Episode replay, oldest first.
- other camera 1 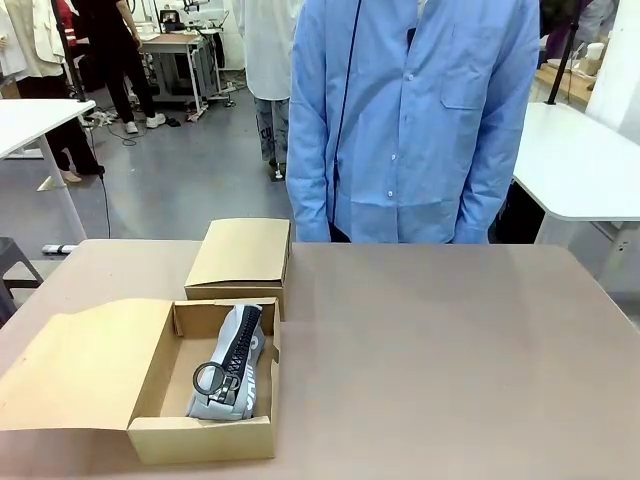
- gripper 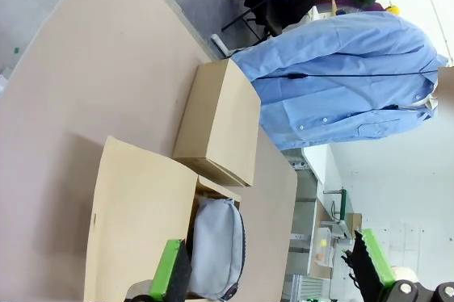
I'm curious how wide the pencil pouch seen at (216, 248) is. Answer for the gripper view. 10.6 cm.
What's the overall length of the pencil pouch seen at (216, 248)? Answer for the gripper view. 21.3 cm.
